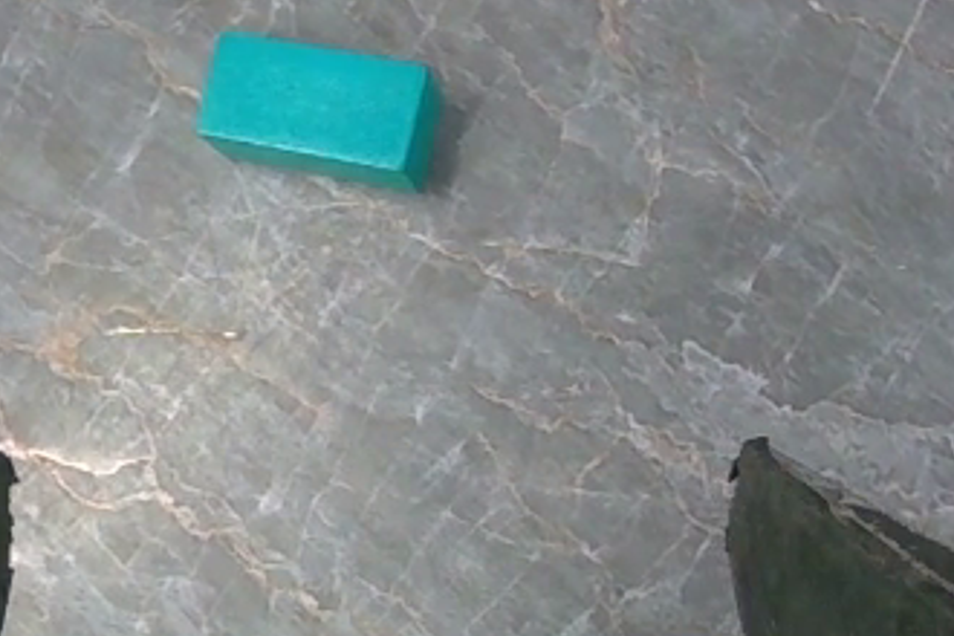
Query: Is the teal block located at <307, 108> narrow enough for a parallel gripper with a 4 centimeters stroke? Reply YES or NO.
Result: YES
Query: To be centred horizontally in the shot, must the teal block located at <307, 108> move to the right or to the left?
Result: right
